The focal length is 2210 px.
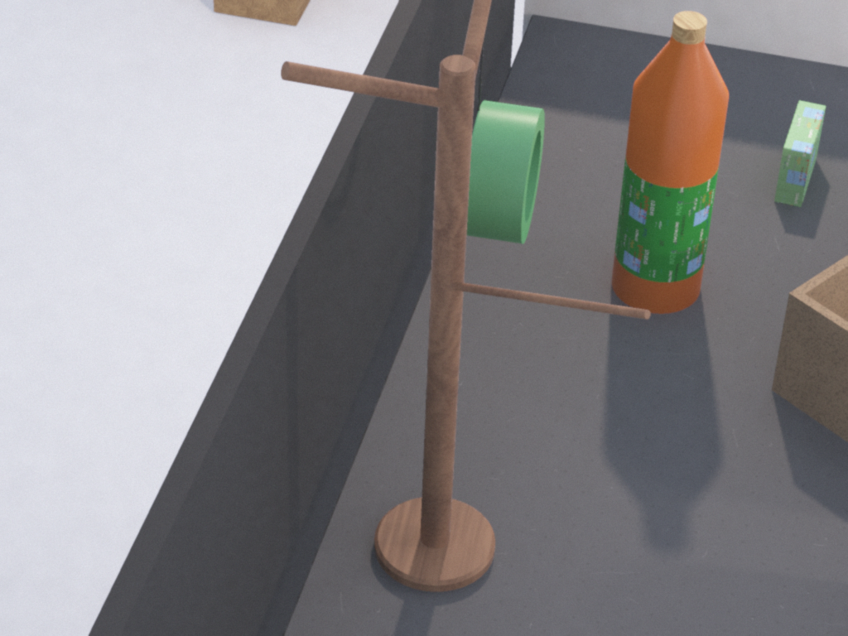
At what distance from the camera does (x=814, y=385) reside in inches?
79.84

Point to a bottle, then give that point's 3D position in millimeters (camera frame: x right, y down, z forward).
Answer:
(670, 173), at (228, -133, 2043)

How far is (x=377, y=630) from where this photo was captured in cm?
184.1

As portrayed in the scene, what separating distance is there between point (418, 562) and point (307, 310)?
0.806 feet

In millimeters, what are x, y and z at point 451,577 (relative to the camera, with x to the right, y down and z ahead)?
(23, 219, 1869)

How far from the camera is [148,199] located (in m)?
3.735

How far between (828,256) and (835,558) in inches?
16.38

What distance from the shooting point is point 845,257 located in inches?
80.26

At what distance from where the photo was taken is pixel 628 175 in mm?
2081

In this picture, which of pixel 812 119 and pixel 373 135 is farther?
pixel 812 119

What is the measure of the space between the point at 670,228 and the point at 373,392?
12.94 inches

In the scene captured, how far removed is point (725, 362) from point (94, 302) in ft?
5.396

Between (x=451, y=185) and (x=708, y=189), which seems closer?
(x=451, y=185)

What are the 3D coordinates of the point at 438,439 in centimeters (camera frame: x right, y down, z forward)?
(1.2, 9.9, 180.8)

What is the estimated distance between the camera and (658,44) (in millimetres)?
2506

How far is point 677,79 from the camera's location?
1995 millimetres

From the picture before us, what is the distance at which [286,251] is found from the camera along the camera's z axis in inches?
68.67
